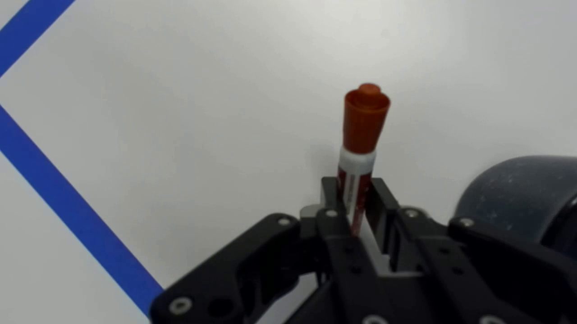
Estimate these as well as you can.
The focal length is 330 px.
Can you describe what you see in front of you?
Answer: My black gripper is holding a marker with a reddish-orange cap above a white surface. Blue strips run across the surface on the left, and part of a dark, rounded object is visible on the right.
Kindly provide the distance between the marker seen at 363,123 and the white table seen at 203,134. Roughly is fine. Tell me briefly.
Answer: About 0.13 metres, straight-line.
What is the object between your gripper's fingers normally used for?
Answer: It is normally used for writing or drawing.
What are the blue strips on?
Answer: The white surface
Estimate depth: the marker seen at 363,123. Roughly is fine. Tell me briefly.
Answer: Somewhere near 0.13 metres.
